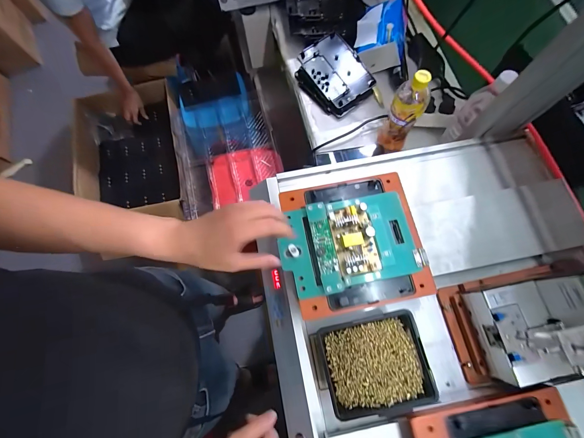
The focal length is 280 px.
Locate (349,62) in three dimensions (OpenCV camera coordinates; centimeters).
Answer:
(15.2, -41.1, 74.3)

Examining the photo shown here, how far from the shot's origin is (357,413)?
0.38 m

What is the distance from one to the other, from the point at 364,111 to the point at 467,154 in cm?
30.6

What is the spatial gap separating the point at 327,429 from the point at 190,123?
105.7cm

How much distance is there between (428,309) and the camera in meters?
0.47

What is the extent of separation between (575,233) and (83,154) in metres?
1.71

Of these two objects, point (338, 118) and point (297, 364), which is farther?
point (338, 118)

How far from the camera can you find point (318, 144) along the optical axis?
71.5 cm

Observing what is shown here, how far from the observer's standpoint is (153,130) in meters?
1.30

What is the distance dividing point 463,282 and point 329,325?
24.0 cm

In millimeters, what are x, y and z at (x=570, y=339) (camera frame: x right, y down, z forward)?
(284, 123, 289)

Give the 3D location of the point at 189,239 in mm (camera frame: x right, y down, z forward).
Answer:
(-132, 26, 364)

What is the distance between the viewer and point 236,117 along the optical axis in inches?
43.08

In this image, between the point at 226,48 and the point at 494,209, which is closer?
the point at 494,209

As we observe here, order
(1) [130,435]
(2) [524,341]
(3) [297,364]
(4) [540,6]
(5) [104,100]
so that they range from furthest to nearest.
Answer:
(5) [104,100] → (4) [540,6] → (3) [297,364] → (2) [524,341] → (1) [130,435]

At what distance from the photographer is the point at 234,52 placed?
1.18 metres

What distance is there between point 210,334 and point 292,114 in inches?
37.18

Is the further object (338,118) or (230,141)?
(230,141)

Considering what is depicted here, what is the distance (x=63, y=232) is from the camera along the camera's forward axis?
32.9 cm

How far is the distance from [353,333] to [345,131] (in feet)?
1.64

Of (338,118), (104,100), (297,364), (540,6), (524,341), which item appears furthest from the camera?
(104,100)

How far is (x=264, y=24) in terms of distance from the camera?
885 millimetres

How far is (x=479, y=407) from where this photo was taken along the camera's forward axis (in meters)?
0.37
